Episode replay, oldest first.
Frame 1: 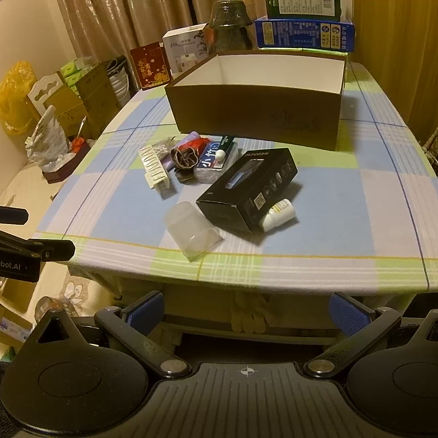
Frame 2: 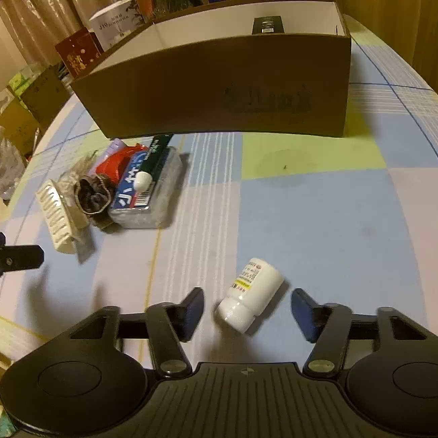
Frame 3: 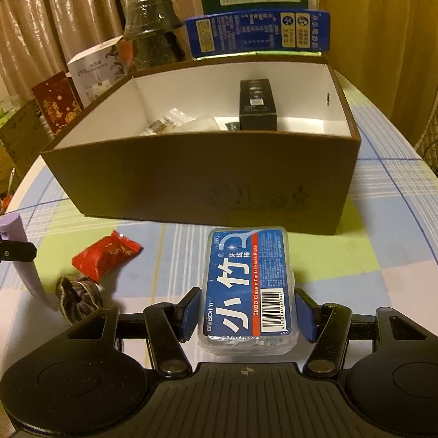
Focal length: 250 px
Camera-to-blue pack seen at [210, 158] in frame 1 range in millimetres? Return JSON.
{"value_mm": 396}
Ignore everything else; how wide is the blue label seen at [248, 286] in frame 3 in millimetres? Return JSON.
{"value_mm": 43}
